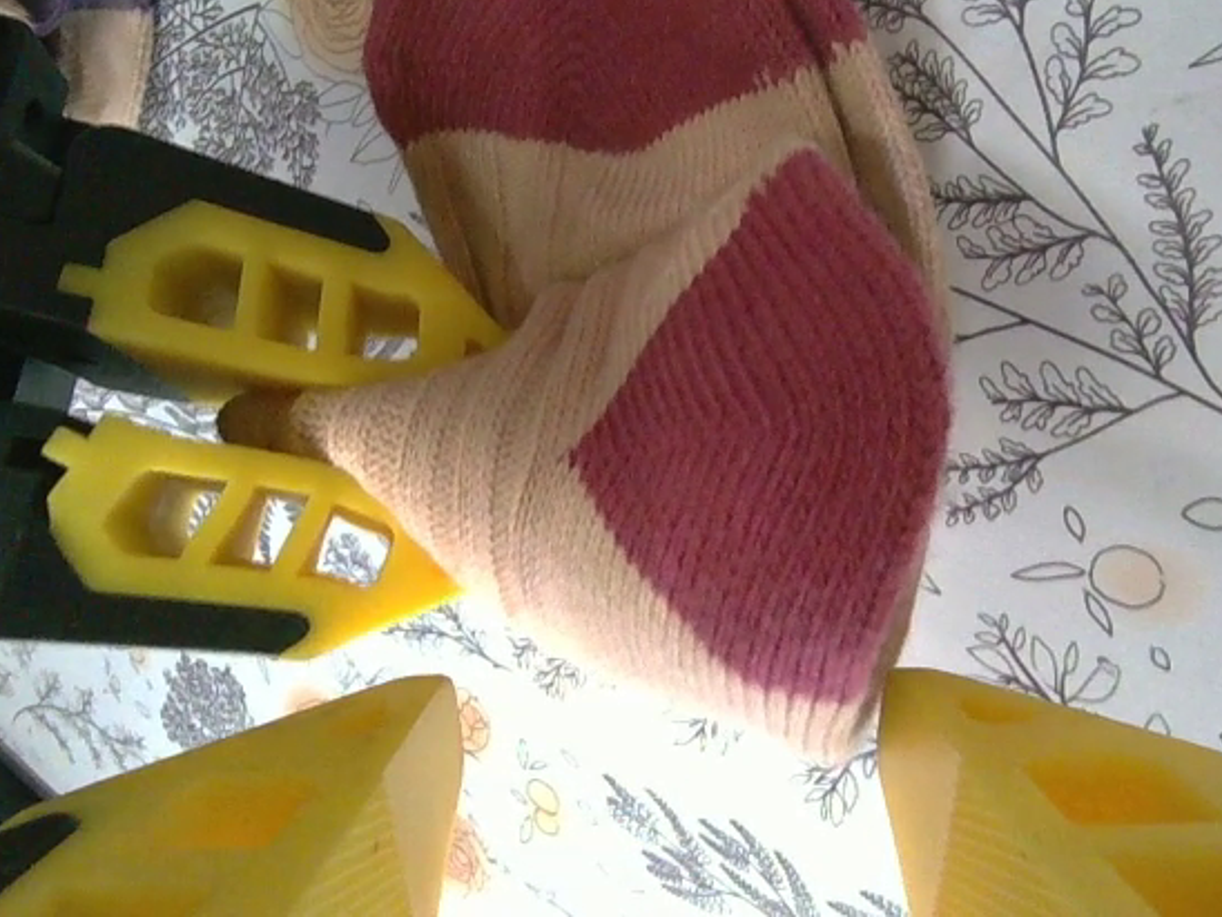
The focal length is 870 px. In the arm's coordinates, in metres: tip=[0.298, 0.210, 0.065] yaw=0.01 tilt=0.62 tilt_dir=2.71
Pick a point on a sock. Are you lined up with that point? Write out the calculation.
Sock: at (685, 471)
Where the gripper would land if lowered vertically: (672, 711)
Offset right in the image ≈ 0.003 m
Offset up in the image ≈ 0.027 m
Image right, in the arm's axes = (cos(yaw), sin(yaw)) = (cos(0.01), sin(0.01)) = (1.000, 0.010)
Image up, in the arm's axes = (-sin(yaw), cos(yaw)) = (-0.010, 1.000)
Move = offset right × image right + offset up × image up = 0.003 × (1.000, 0.010) + 0.027 × (-0.010, 1.000) = (0.003, 0.027) m
Target = tip + move = (0.298, 0.210) + (0.003, 0.027) = (0.301, 0.237) m
Length of the move = √(0.003² + 0.027²) = 0.027 m
Lined up (within 0.02 m)? 0.027 ≥ 0.02, so no
